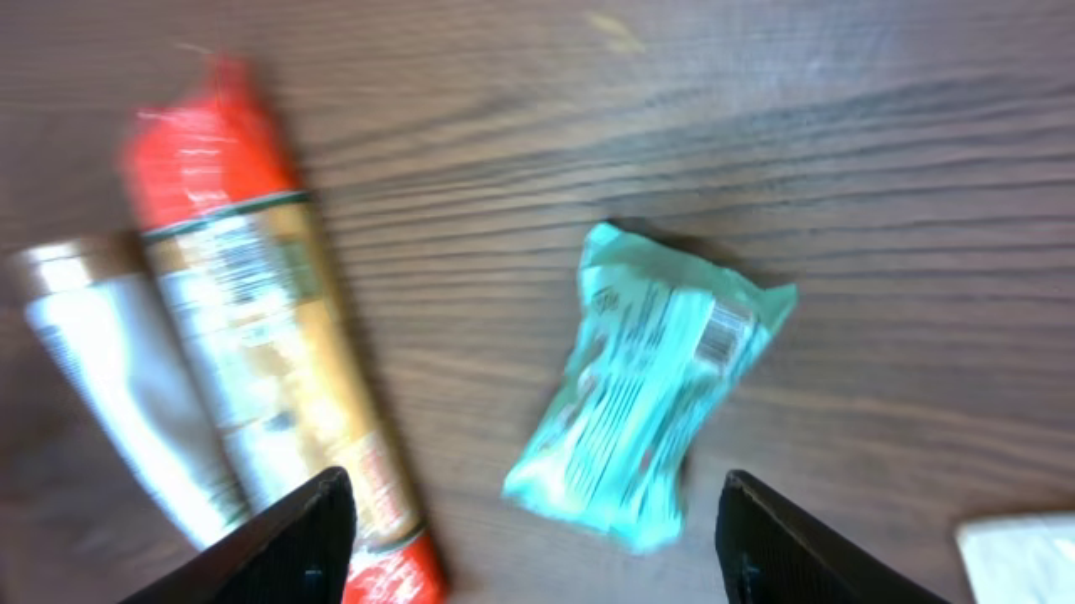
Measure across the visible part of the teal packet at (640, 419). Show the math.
True span ≈ 12.1 cm
Opposite edges: (602, 532), (695, 257)
Span in pixels = √((695 - 602)² + (532 - 257)²) = 290 px
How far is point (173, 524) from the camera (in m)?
0.37
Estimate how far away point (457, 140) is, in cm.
24.4
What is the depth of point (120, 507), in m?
0.39
